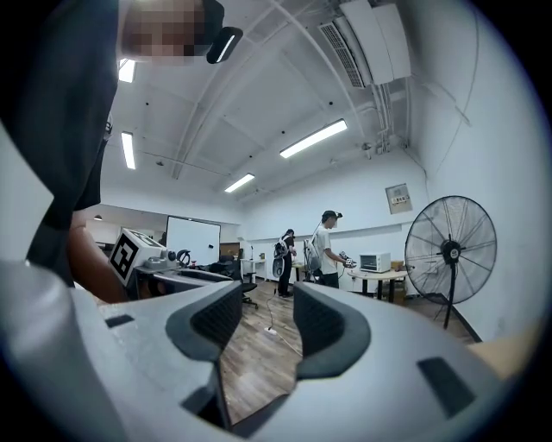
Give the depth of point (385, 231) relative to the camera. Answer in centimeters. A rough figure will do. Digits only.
222
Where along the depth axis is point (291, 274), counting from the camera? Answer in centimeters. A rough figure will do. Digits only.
371
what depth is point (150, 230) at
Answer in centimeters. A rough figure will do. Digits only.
333
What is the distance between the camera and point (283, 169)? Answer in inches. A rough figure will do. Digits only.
144
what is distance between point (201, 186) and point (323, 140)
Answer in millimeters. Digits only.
4235
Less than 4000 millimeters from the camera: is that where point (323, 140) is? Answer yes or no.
yes
